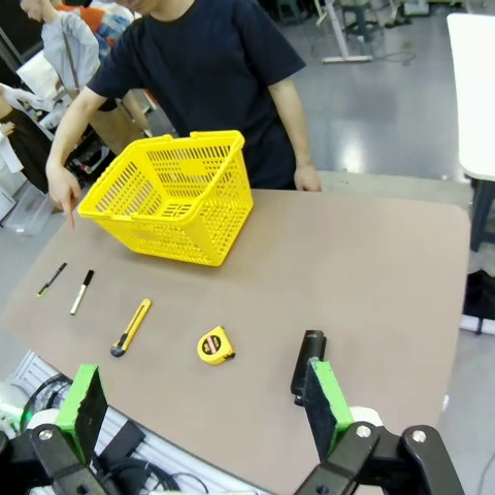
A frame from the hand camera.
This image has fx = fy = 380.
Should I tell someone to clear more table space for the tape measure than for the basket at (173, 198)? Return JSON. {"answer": "no"}
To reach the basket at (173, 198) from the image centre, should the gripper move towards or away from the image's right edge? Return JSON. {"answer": "away from"}
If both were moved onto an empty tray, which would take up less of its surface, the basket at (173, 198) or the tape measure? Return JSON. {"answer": "the tape measure"}
